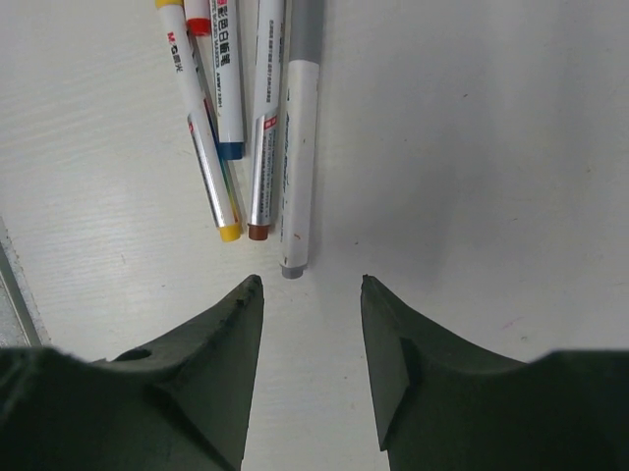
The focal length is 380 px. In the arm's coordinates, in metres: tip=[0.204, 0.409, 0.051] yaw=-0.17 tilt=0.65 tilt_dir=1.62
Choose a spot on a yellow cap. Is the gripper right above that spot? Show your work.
Yellow cap: pixel (230, 233)
Going straight down, the gripper lands at: (323, 260)
Offset right in the image ≈ -0.042 m
Offset up in the image ≈ 0.013 m
Image right, in the arm's axes = (cos(yaw), sin(yaw)) = (cos(-0.17), sin(-0.17)) = (0.986, -0.169)
Image up, in the arm's axes = (-sin(yaw), cos(yaw)) = (0.169, 0.986)
Move = offset right × image right + offset up × image up = -0.042 × (0.986, -0.169) + 0.013 × (0.169, 0.986) = (-0.039, 0.020) m
New position = tip + move = (0.204, 0.409) + (-0.039, 0.020) = (0.165, 0.429) m
Distance to move = √((-0.039)² + 0.020²) = 0.044 m
Lined up (within 0.02 m)? 0.044 ≥ 0.02, so no
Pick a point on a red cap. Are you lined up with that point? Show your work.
Red cap: pixel (200, 26)
Going straight down, the gripper lands at: (323, 260)
Offset right in the image ≈ -0.050 m
Offset up in the image ≈ 0.098 m
Image right, in the arm's axes = (cos(yaw), sin(yaw)) = (cos(-0.17), sin(-0.17)) = (0.986, -0.169)
Image up, in the arm's axes = (-sin(yaw), cos(yaw)) = (0.169, 0.986)
Move = offset right × image right + offset up × image up = -0.050 × (0.986, -0.169) + 0.098 × (0.169, 0.986) = (-0.033, 0.105) m
New position = tip + move = (0.204, 0.409) + (-0.033, 0.105) = (0.171, 0.514) m
Distance to move = √((-0.033)² + 0.105²) = 0.110 m
Lined up (within 0.02 m)? 0.110 ≥ 0.02, so no
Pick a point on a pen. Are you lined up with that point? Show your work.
Pen: pixel (307, 22)
Going straight down, the gripper lands at: (323, 260)
Offset right in the image ≈ -0.006 m
Offset up in the image ≈ 0.098 m
Image right, in the arm's axes = (cos(yaw), sin(yaw)) = (cos(-0.17), sin(-0.17)) = (0.986, -0.169)
Image up, in the arm's axes = (-sin(yaw), cos(yaw)) = (0.169, 0.986)
Move = offset right × image right + offset up × image up = -0.006 × (0.986, -0.169) + 0.098 × (0.169, 0.986) = (0.011, 0.098) m
New position = tip + move = (0.204, 0.409) + (0.011, 0.098) = (0.215, 0.507) m
Distance to move = √(0.011² + 0.098²) = 0.099 m
Lined up (within 0.02 m)? 0.099 ≥ 0.02, so no
